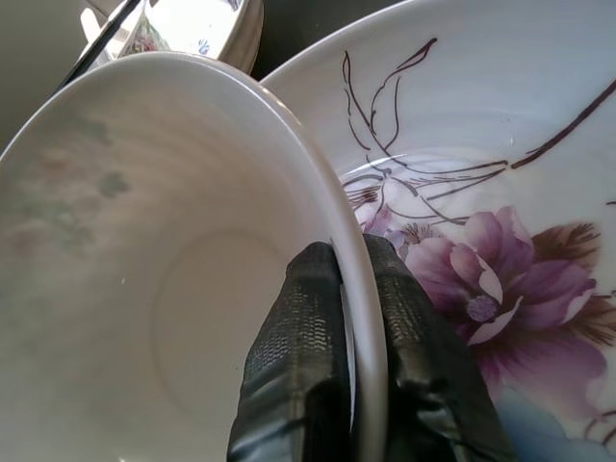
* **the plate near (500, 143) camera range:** 11.5 cm
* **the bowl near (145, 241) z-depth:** 12.9 cm
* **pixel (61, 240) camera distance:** 12.2 cm
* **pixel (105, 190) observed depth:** 12.0 cm
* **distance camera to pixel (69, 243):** 12.3 cm
